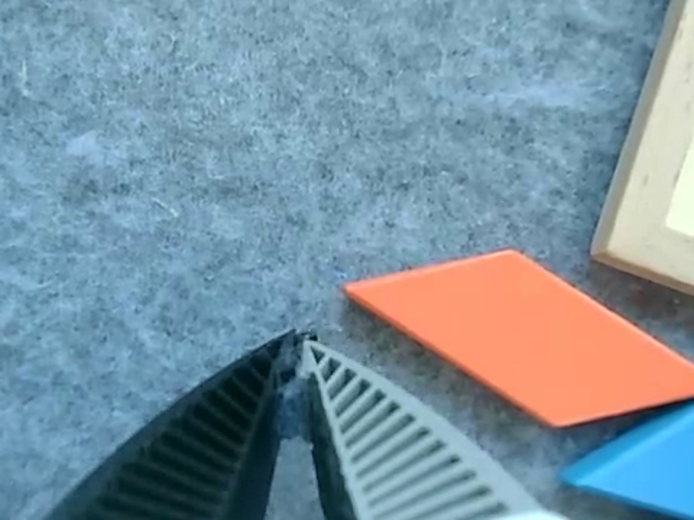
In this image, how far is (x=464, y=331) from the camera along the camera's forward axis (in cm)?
12.4

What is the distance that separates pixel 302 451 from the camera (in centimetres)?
13.0

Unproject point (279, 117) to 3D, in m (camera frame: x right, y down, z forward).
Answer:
(-0.014, -0.030, 0.135)

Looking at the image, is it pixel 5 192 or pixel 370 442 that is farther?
pixel 5 192

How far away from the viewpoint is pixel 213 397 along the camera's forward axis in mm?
105

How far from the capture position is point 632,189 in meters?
0.13

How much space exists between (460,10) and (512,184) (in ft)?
0.13

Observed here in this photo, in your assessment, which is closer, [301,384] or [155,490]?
[155,490]

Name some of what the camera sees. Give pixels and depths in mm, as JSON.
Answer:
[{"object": "orange parallelogram", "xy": [522, 337], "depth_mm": 125}]

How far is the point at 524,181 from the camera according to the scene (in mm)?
136

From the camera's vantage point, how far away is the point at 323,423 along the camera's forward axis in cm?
10.4

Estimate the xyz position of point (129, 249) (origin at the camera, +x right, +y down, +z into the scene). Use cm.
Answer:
(-4.4, -0.2, 13.2)

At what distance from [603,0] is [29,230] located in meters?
0.13

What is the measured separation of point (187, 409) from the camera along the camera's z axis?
0.330 feet

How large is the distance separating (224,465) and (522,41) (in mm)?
103

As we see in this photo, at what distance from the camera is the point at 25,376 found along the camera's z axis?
0.13m

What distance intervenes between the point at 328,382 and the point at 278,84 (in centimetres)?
6.3
